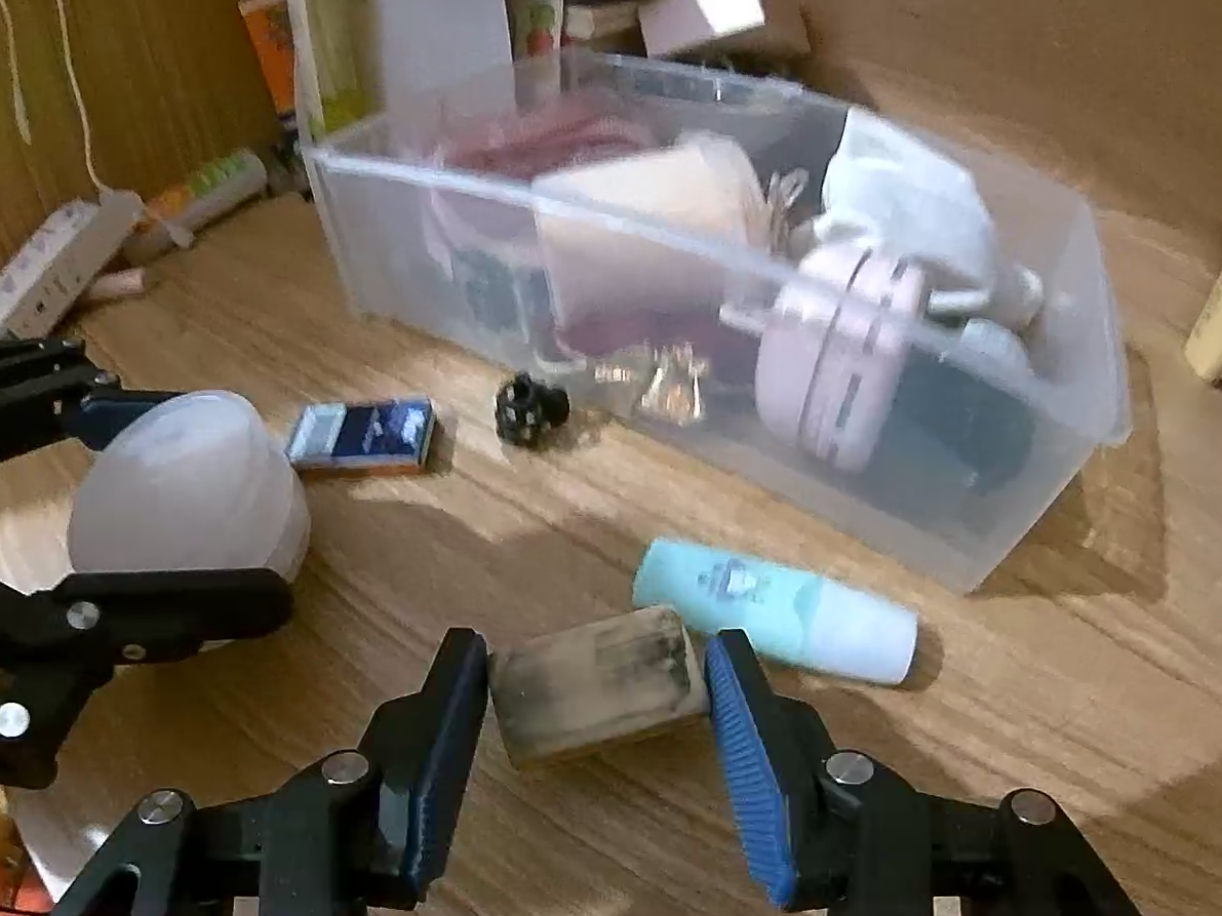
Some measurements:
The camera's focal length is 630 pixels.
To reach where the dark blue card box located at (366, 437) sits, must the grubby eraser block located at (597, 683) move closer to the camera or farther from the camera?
Farther.
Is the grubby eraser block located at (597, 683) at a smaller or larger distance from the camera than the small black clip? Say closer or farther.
Closer.
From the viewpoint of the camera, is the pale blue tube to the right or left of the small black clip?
Right.
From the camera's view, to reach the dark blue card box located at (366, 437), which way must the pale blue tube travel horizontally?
Left.
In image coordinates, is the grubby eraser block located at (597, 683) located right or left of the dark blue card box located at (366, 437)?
Right.
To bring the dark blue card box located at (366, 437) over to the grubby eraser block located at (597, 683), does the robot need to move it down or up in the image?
Down.
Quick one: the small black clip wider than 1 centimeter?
Yes.
